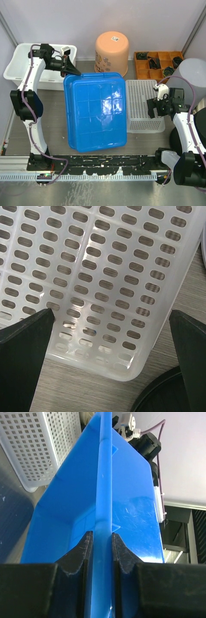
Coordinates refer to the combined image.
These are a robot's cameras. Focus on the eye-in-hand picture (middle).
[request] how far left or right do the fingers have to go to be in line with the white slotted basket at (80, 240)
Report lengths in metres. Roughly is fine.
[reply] left: 0.02
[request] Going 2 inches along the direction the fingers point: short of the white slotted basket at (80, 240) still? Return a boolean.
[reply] false
